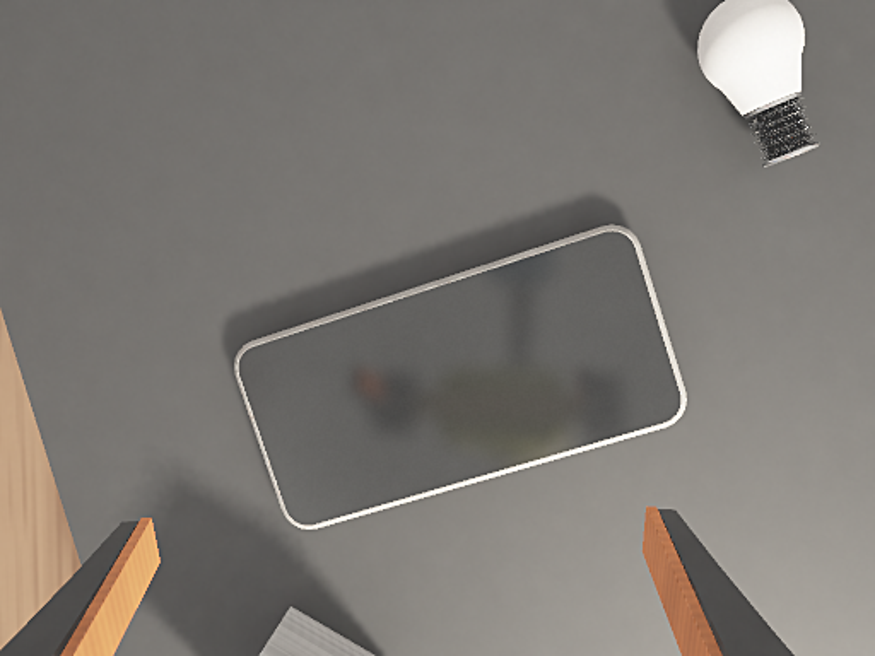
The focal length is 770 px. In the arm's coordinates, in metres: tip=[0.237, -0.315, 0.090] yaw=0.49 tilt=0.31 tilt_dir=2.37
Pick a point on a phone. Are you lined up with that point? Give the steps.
Phone: pixel (462, 380)
Going straight down, the gripper lands at: (444, 426)
Gap right in the image ≈ 0.006 m
Gap up in the image ≈ 0.015 m
Image right, in the arm's axes = (cos(yaw), sin(yaw)) = (cos(0.49), sin(0.49)) = (0.882, 0.471)
Image up, in the arm's axes = (-sin(yaw), cos(yaw)) = (-0.471, 0.882)
Move = gap right × image right + gap up × image up = 0.006 × (0.882, 0.471) + 0.015 × (-0.471, 0.882) = (-0.002, 0.016) m
Goal = tip + move = (0.237, -0.315) + (-0.002, 0.016) = (0.235, -0.299) m
Distance to move = √((-0.002)² + 0.016²) = 0.016 m
Lined up (within 0.02 m)? 0.016 < 0.02, so yes
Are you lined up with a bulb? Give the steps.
Bulb: pixel (759, 69)
Going straight down, the gripper lands at: (444, 426)
Gap right in the image ≈ 0.093 m
Gap up in the image ≈ 0.107 m
Image right, in the arm's axes = (cos(yaw), sin(yaw)) = (cos(0.49), sin(0.49)) = (0.882, 0.471)
Image up, in the arm's axes = (-sin(yaw), cos(yaw)) = (-0.471, 0.882)
Move = gap right × image right + gap up × image up = 0.093 × (0.882, 0.471) + 0.107 × (-0.471, 0.882) = (0.032, 0.138) m
Goal = tip + move = (0.237, -0.315) + (0.032, 0.138) = (0.269, -0.177) m
Distance to move = √(0.032² + 0.138²) = 0.142 m
Lined up (within 0.02 m)? 0.142 ≥ 0.02, so no
